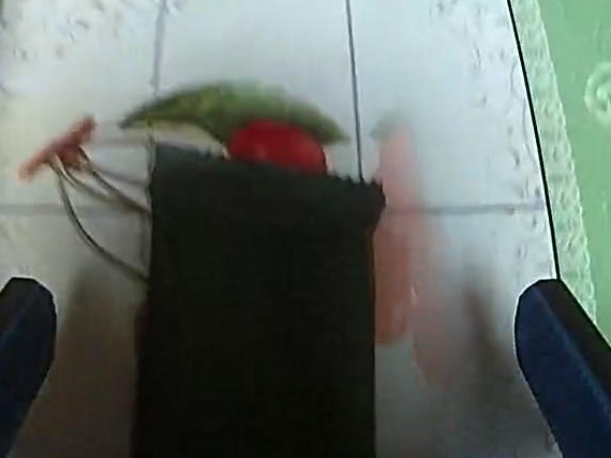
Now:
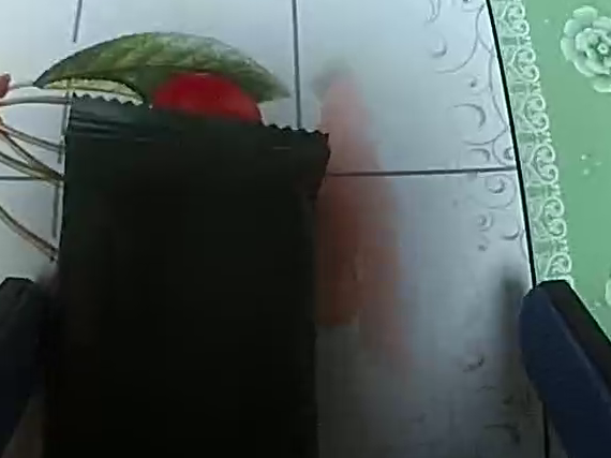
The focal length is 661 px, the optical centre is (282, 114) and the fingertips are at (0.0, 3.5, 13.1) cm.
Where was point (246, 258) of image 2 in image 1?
[319, 285]
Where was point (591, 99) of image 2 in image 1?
[610, 144]
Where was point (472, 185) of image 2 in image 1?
[509, 220]
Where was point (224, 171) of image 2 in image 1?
[293, 209]
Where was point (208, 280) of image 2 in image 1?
[286, 304]
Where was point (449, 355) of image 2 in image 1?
[490, 369]
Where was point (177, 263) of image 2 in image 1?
[259, 289]
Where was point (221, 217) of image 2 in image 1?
[297, 248]
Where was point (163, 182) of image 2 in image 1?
[245, 218]
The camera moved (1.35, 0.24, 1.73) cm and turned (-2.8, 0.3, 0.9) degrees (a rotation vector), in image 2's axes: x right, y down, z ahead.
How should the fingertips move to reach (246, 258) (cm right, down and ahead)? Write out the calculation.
Same point in image 1: (319, 285)
Lens distortion: small
Without the rotation = (319, 285) rotated by (2.8, -0.3, -0.9) degrees = (318, 250)
Shift in x = 318 - 246 = 72 px
Pixels from centre = 318 - 282 = 36 px
Depth = (focal length × move right - pixels from centre × move ahead) / shift = (661 × 1.35 - 36 × 1.73) / 72 = (892.35 - 62.28) / 72 = 830.07 / 72 = 11.5 cm
Right of the camera = (x - centre x) × depth / focal length = (246 - 282) × 11.5 / 661 = -0.6 cm
Down from the camera = (y - centre y) × depth / focal length = (258 - 114) × 11.5 / 661 = 2.5 cm
From the fingertips = (right, down, depth) - fingertips = (-0.6, 2.5, 11.5) - (0.0, 3.5, 13.1) = (-0.6, -1.0, -1.6) cm
Between the fingers? maybe
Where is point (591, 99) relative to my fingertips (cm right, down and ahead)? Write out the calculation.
Same point in image 1: (610, 144)
Lens distortion: too large to triangulate
Depth by eye ≈ 14.0 cm
Right of the camera ≈ 7.1 cm
Down from the camera ≈ -0.3 cm
From the fingertips = (right, down, depth) - fingertips = (7.1, -0.3, 14.0) - (0.0, 3.5, 13.1) = (7.1, -3.8, 0.9) cm
Between the fingers? no
